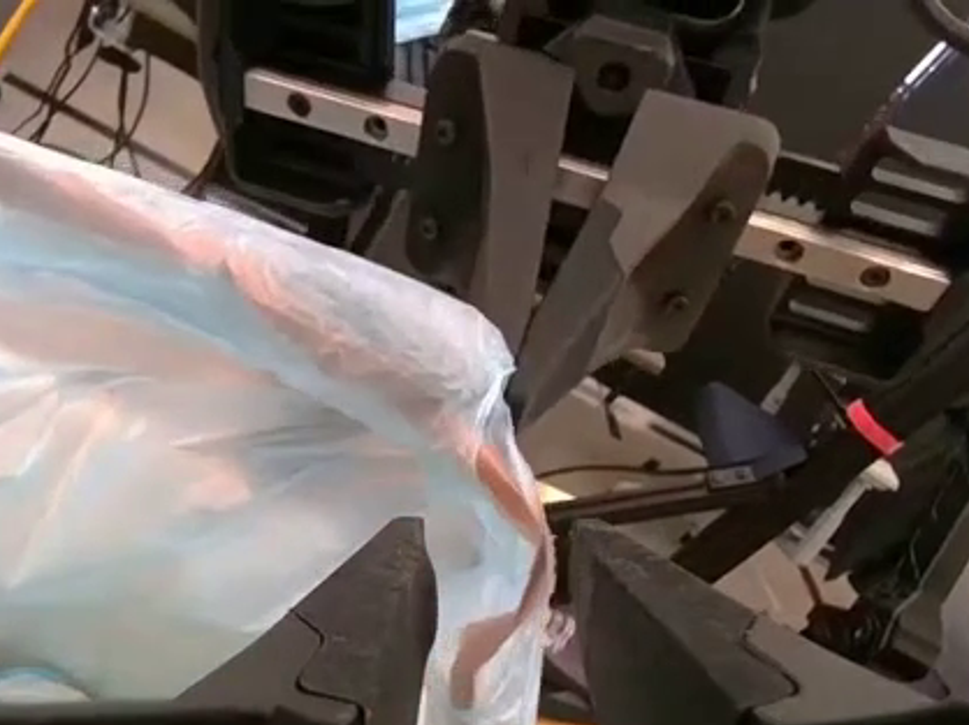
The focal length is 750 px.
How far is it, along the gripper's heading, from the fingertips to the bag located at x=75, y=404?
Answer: 9.9 cm.
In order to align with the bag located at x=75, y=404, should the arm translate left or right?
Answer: Left.
